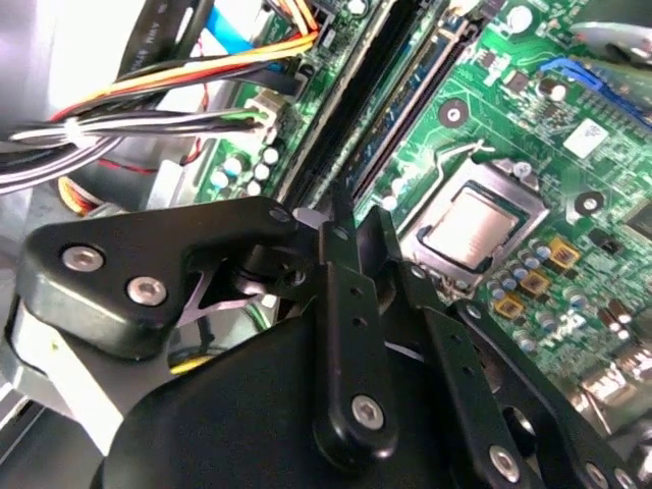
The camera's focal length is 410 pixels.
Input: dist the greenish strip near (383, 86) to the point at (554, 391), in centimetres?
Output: 12.1 centimetres
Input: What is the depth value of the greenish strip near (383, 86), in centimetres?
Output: 16.0 centimetres
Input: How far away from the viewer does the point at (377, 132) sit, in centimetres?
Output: 16.9 centimetres
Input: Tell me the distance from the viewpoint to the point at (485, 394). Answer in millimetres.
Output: 82 millimetres
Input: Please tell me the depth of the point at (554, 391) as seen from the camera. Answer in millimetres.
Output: 100 millimetres
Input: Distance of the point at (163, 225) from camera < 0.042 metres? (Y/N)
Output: N
